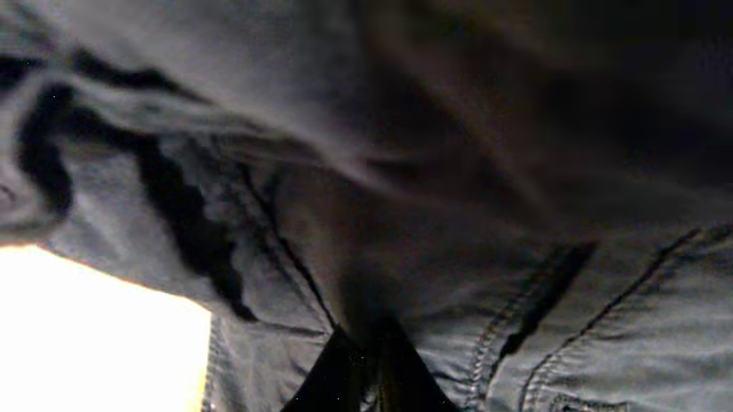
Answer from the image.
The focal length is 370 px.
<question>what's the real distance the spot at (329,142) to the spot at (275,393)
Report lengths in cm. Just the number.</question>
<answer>9.2</answer>
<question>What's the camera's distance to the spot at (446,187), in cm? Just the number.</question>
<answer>8.9</answer>
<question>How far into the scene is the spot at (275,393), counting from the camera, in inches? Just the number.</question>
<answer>5.0</answer>
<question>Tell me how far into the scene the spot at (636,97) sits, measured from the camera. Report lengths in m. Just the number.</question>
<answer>0.072</answer>
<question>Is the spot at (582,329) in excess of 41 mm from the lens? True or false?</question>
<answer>true</answer>
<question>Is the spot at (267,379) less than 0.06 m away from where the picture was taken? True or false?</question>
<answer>false</answer>
